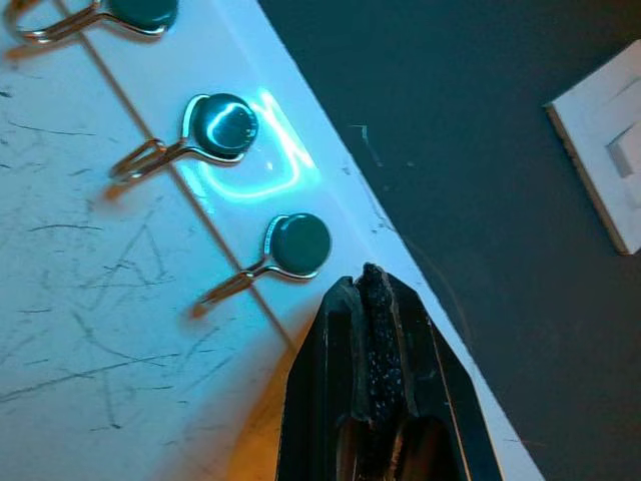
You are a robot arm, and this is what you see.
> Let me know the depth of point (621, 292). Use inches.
7.5 in
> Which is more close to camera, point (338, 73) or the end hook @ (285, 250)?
the end hook @ (285, 250)
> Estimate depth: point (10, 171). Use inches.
4.0 in
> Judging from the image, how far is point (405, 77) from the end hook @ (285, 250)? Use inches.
3.3 in
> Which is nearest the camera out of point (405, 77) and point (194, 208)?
point (194, 208)
